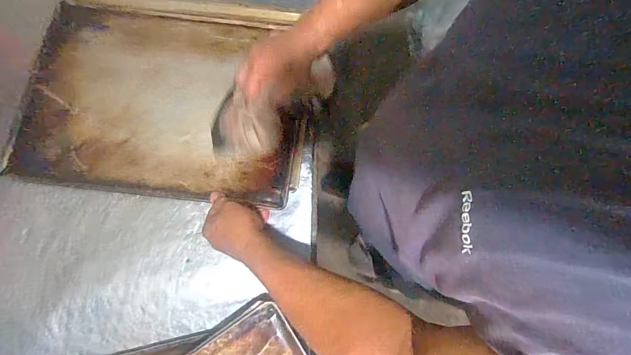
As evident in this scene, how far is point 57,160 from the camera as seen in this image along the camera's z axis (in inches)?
21.09

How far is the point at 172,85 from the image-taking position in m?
0.565

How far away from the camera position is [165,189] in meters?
0.520

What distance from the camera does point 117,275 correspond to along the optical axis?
50.8 cm

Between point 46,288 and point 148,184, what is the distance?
0.677 feet

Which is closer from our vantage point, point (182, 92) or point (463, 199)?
point (463, 199)

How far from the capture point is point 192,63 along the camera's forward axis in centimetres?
57.2

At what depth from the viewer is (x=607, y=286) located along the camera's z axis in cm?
13.6

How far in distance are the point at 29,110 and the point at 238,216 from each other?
1.328 ft

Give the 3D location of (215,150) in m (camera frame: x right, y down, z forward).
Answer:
(-0.161, -0.046, 0.535)

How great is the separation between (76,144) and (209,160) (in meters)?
0.215

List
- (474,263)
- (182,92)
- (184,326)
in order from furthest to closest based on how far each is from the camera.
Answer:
(182,92) > (184,326) > (474,263)

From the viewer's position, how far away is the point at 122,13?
0.586 m

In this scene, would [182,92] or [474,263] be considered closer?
[474,263]

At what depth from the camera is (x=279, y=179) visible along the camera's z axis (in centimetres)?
52.3

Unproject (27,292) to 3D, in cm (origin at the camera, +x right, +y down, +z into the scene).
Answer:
(-42.3, 16.8, 50.1)

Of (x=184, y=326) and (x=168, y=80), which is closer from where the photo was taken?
(x=184, y=326)

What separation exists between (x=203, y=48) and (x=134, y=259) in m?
0.367

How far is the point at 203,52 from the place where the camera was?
57.6cm

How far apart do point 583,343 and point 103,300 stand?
571 millimetres

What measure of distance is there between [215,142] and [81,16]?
338 mm

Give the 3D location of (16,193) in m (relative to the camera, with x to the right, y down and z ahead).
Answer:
(-0.468, 0.023, 0.529)

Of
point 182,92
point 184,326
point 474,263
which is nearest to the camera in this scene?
point 474,263
